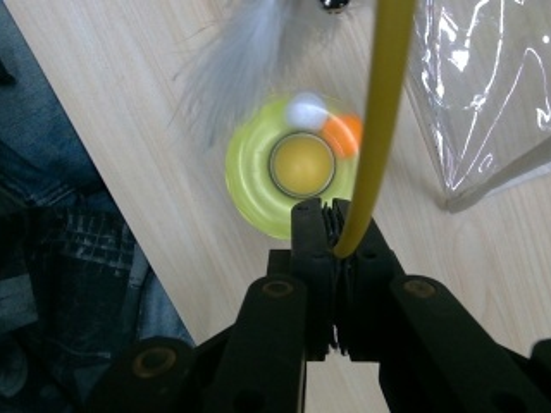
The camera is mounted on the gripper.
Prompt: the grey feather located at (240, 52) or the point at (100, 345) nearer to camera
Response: The grey feather located at (240, 52).

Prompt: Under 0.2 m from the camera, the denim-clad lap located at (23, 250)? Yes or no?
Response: no

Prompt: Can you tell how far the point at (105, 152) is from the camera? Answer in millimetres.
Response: I'd estimate 298 mm.

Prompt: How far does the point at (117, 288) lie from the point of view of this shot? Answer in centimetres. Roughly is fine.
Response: I'd say 33 cm.

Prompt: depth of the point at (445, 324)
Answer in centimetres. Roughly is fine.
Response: 6 cm, roughly.

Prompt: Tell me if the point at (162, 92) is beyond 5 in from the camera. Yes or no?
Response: yes

